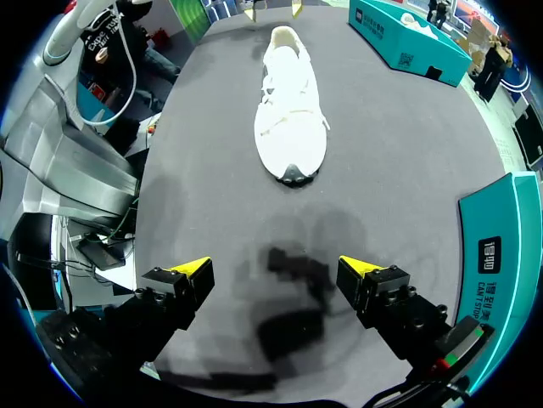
| real distance the point at x=362, y=119 to the shoe seen at x=290, y=111 | 154 mm |
| the shoe seen at x=290, y=111 camera range | 208 mm |
| depth of the point at x=206, y=223 | 262 mm |
| the point at x=275, y=87/the point at x=335, y=106 closer to camera | the point at x=275, y=87 |
